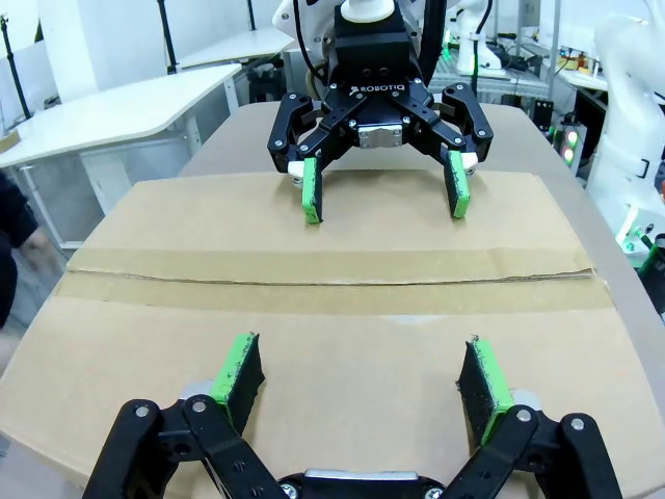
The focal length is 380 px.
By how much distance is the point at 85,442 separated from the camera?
4.86 inches

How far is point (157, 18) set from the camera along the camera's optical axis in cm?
166.4

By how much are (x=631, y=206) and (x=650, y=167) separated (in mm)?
74

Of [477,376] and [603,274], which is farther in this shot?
[603,274]

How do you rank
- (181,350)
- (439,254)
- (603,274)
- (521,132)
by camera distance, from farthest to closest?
(521,132), (603,274), (439,254), (181,350)

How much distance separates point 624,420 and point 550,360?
48 millimetres

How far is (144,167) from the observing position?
1.535m

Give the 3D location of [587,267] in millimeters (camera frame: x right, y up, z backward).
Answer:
(149, -7, -185)

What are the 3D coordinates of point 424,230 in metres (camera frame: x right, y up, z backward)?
(0.057, 0.015, -0.228)

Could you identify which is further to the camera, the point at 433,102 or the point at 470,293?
the point at 433,102

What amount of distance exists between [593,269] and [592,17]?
1689mm

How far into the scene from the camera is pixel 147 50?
1.664 m

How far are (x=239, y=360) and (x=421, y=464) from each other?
7.8cm

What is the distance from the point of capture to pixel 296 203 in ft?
0.856

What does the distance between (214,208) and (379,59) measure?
0.158 m

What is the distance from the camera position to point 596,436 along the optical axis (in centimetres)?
7.4

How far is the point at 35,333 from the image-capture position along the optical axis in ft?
0.576

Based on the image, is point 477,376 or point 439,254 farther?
point 439,254

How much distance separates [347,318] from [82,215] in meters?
2.062

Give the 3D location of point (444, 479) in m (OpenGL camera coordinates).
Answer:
(0.041, -0.083, -0.118)

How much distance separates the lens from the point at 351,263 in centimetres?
21.1

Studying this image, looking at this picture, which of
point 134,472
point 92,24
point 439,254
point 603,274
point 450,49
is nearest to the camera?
point 134,472

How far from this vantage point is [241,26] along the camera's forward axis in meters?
2.448
